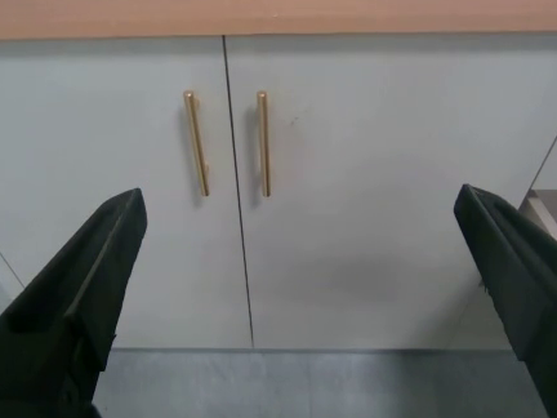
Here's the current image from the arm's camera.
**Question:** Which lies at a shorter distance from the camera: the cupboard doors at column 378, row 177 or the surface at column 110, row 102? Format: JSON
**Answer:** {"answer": "surface at column 110, row 102"}

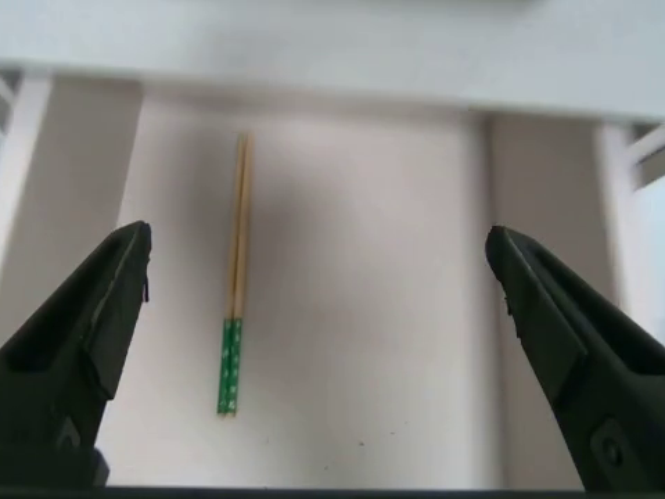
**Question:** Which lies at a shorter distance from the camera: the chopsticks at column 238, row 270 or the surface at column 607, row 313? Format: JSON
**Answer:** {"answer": "surface at column 607, row 313"}

